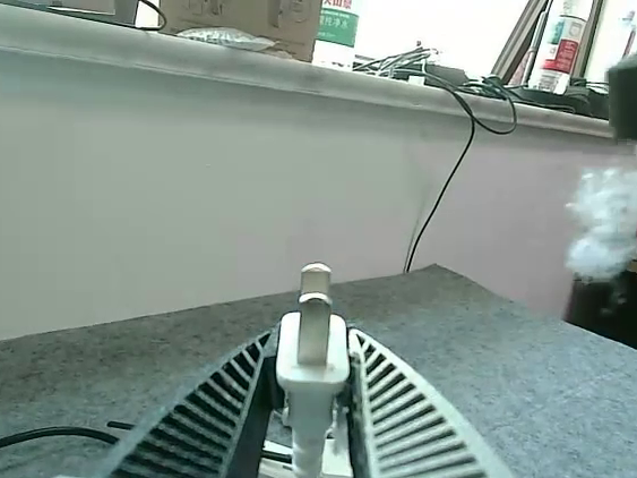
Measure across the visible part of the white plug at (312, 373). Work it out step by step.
Physical size ≈ 1.6 cm
Endpoints: (277, 373), (349, 373)
Size in pixels = 349 - 277 = 72 px
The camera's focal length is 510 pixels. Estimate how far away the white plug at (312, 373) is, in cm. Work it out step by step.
Distance from the camera = focal length · physical size / size in pixels = 510 · 1.6 / 72 = 11.3 cm
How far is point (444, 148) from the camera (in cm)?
75.9
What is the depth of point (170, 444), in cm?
9.1
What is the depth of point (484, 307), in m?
0.768
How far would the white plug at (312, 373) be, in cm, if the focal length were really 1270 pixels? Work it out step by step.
Distance from the camera = focal length · physical size / size in pixels = 1270 · 1.6 / 72 = 28.2 cm
